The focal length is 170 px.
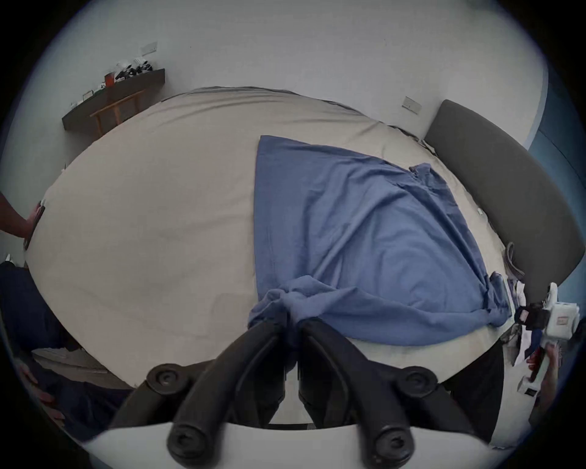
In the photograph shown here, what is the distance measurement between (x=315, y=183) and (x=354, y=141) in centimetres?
34.4

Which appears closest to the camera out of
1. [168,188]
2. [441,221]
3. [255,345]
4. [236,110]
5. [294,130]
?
[255,345]

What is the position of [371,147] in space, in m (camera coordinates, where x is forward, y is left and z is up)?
(0.513, -0.269, 0.302)

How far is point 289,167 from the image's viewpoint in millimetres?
317

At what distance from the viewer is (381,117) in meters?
1.061

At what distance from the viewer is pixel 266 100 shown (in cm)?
67.6

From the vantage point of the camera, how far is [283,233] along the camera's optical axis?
0.719 ft

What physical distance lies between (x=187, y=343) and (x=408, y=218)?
0.401 meters

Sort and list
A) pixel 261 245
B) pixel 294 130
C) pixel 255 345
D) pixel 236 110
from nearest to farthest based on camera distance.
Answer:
pixel 255 345, pixel 261 245, pixel 294 130, pixel 236 110

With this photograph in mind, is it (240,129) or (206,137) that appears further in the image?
(240,129)

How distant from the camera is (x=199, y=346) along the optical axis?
0.121m

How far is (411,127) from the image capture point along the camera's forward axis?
106.2 centimetres

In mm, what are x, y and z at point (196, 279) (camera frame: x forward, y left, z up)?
(160, 101, -47)

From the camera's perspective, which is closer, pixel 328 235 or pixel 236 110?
pixel 328 235

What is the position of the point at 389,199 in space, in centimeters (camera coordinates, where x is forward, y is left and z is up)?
(32.6, -20.4, 7.5)

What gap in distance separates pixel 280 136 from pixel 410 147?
82.0cm

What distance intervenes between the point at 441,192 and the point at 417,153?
0.507 meters

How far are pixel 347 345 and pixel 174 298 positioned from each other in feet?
0.539

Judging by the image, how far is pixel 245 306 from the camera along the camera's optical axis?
15.6 cm

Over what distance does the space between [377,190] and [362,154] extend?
16.8 cm

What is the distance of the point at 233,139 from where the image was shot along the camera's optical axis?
1.179 feet

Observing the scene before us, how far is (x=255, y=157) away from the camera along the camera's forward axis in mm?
320

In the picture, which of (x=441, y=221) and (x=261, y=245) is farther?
(x=441, y=221)
